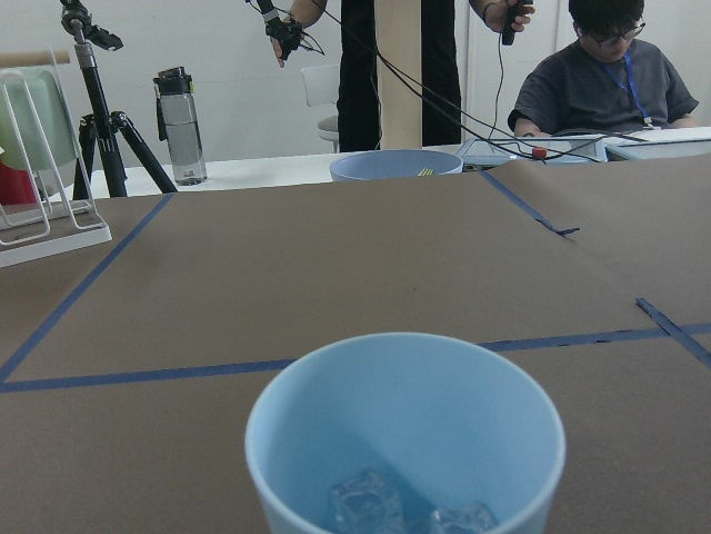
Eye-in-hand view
(1) How much distance separates the camera from the spot at <54, 86>?
a: 0.490 m
b: 0.254 m
Solution: a
(2) Next, the distance between the spot at <307, 498> and the spot at <88, 130>.
a: 0.750 m
b: 0.418 m
c: 1.346 m
Solution: a
(3) Please tell me the depth of the spot at <69, 237> as seen from the camera.
a: 0.887 m
b: 0.487 m
Solution: b
(4) Depth to the spot at <88, 130>, please.
a: 0.762 m
b: 0.464 m
Solution: a
